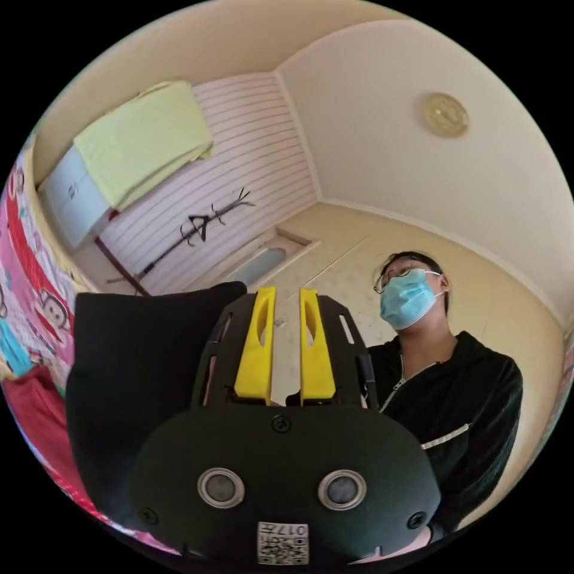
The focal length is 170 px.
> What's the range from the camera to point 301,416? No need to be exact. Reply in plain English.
5 cm.
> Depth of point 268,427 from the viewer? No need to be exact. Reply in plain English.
Roughly 5 cm.
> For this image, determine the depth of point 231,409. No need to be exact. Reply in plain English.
Roughly 5 cm.
